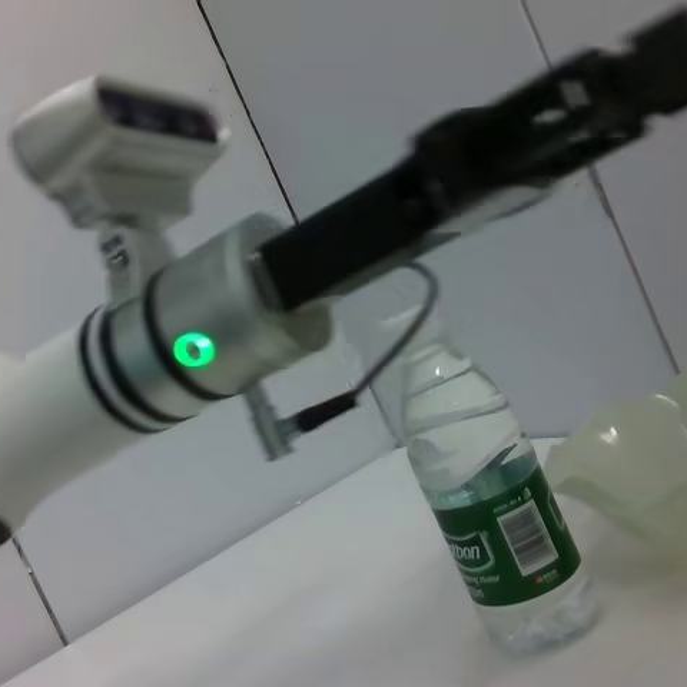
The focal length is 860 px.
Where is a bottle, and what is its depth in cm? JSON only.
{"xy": [477, 468], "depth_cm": 41.3}
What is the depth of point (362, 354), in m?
0.963
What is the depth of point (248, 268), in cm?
32.1
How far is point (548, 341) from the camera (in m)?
0.711
